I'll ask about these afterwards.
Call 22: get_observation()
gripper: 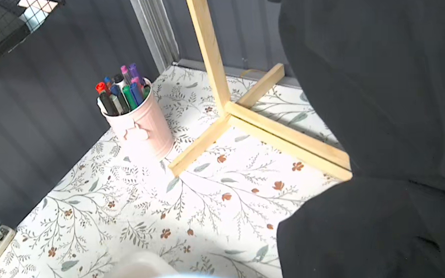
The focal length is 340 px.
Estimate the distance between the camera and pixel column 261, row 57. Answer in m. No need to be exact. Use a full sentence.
In camera coordinates, pixel column 261, row 57 has a depth of 0.70 m.
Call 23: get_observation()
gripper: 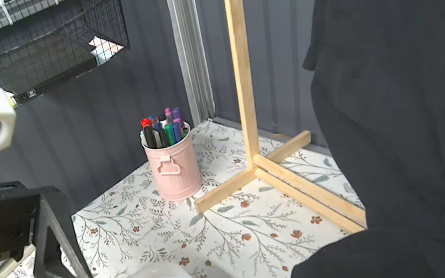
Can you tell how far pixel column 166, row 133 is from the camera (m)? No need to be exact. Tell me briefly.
Pixel column 166, row 133 sits 0.59 m from the camera.
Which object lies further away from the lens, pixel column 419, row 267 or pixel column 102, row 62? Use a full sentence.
Of pixel column 419, row 267 and pixel column 102, row 62, the more distant from the viewpoint is pixel column 102, row 62.
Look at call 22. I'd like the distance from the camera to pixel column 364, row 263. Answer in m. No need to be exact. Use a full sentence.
The estimated depth of pixel column 364, row 263 from the camera is 0.37 m.
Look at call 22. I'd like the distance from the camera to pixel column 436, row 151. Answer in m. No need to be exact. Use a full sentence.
From the lens, pixel column 436, row 151 is about 0.30 m away.
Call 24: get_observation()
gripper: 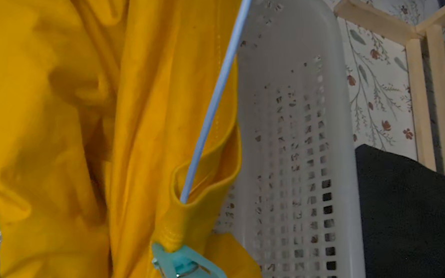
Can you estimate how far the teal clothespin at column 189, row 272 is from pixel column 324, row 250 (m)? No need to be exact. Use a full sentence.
Going straight from pixel column 324, row 250 to the teal clothespin at column 189, row 272 covers 0.16 m.
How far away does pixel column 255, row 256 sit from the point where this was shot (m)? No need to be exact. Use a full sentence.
The photo places pixel column 255, row 256 at a depth of 0.34 m.
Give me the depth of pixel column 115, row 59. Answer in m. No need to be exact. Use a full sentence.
From the look of it, pixel column 115, row 59 is 0.24 m from the camera.
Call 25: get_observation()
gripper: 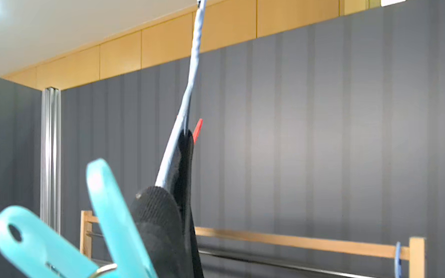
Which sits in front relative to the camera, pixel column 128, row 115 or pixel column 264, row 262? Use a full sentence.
From the camera's viewpoint, the closer of pixel column 128, row 115 and pixel column 264, row 262 is pixel column 264, row 262.
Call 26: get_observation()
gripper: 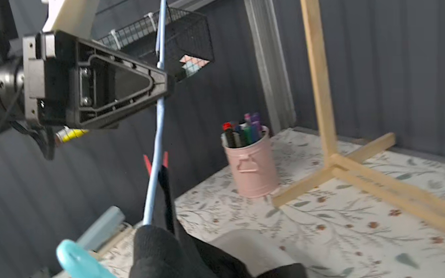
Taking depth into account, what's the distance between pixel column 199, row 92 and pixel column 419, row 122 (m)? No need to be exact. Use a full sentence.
The direct distance between pixel column 199, row 92 and pixel column 419, row 122 works out to 0.45 m.
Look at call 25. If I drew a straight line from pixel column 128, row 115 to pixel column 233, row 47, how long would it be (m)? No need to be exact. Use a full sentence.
The actual distance between pixel column 128, row 115 and pixel column 233, row 47 is close to 0.30 m.
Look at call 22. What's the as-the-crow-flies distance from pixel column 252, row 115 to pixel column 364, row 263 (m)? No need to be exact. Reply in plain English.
Straight-line distance, pixel column 252, row 115 to pixel column 364, row 263: 0.26 m.
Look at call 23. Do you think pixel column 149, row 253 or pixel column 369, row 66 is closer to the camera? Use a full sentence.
The nearer to the camera, of pixel column 149, row 253 and pixel column 369, row 66, is pixel column 369, row 66.
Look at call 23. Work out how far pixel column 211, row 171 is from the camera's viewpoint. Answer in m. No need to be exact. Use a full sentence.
The range from the camera to pixel column 211, row 171 is 0.70 m.
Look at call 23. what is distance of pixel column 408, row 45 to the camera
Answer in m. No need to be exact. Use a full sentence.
The range from the camera to pixel column 408, row 45 is 0.34 m.
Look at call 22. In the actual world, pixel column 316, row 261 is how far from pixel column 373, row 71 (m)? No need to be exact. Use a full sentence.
Between pixel column 316, row 261 and pixel column 373, row 71, the distance is 0.19 m.
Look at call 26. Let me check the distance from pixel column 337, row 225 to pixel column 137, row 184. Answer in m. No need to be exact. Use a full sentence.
The vector from pixel column 337, row 225 to pixel column 137, row 184 has a length of 0.45 m.
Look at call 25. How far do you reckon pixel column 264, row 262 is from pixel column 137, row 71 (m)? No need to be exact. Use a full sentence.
As the crow flies, pixel column 264, row 262 to pixel column 137, row 71 is 0.52 m.
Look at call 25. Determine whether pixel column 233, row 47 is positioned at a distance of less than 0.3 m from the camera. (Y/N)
N
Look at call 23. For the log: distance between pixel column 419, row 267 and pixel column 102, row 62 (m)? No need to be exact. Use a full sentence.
Measured point to point, pixel column 419, row 267 and pixel column 102, row 62 are 0.48 m apart.
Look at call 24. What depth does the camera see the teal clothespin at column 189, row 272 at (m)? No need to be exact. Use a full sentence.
In camera coordinates, the teal clothespin at column 189, row 272 has a depth of 0.17 m.
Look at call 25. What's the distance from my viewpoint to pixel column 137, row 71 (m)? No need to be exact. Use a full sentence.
Relative to the camera, pixel column 137, row 71 sits at a depth of 0.85 m.
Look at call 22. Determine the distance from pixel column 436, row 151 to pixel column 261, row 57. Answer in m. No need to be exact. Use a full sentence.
A string stretched from pixel column 436, row 151 to pixel column 261, row 57 would measure 0.44 m.
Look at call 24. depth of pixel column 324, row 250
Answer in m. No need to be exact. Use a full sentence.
The distance between the lens and pixel column 324, row 250 is 0.29 m.
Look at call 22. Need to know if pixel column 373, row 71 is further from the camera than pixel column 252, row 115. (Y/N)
N
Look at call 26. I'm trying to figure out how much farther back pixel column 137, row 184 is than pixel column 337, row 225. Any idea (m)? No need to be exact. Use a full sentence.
The front-to-back separation from pixel column 337, row 225 back to pixel column 137, row 184 is 0.21 m.
